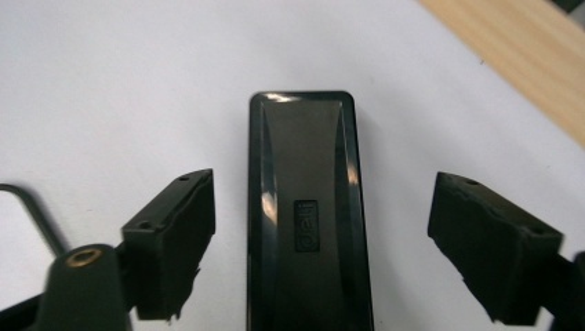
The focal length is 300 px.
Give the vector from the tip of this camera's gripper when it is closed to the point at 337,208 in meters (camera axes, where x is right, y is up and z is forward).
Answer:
(0.010, -0.012, 0.014)

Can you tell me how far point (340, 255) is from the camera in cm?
12.1

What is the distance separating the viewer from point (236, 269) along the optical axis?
146mm

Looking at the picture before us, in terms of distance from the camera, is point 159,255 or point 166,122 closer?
point 159,255

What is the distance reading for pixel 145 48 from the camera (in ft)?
0.597

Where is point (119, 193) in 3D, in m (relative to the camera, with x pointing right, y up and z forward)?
(-0.091, -0.015, 0.157)

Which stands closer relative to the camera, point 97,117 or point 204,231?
point 204,231

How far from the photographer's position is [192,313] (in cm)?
14.0

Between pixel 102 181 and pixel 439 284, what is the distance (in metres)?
0.180

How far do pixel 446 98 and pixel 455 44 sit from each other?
0.039 metres

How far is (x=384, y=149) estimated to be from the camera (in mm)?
163

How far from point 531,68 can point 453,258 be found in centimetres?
18.8

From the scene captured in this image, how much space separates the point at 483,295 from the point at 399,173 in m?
0.091

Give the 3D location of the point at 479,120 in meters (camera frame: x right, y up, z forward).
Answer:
(0.106, 0.025, 0.169)

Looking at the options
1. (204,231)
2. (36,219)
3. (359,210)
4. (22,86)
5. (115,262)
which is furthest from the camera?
(22,86)

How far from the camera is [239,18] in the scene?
7.38 inches

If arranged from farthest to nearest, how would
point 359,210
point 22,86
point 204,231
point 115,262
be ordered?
point 22,86 > point 359,210 > point 204,231 > point 115,262

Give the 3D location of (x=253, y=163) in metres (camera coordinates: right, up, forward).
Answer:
(-0.017, 0.001, 0.131)

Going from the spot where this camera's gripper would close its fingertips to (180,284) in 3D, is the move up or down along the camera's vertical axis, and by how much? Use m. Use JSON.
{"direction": "down", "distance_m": 0.023}

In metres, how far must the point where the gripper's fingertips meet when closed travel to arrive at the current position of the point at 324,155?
0.024

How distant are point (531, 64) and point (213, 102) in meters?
0.214

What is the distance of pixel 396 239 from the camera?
15.1 centimetres

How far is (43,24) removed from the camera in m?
0.188

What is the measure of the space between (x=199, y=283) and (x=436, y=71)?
0.578ft

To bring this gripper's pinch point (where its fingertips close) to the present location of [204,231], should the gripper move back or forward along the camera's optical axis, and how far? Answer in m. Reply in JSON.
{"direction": "back", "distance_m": 0.024}

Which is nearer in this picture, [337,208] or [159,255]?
[159,255]

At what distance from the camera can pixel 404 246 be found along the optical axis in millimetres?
150
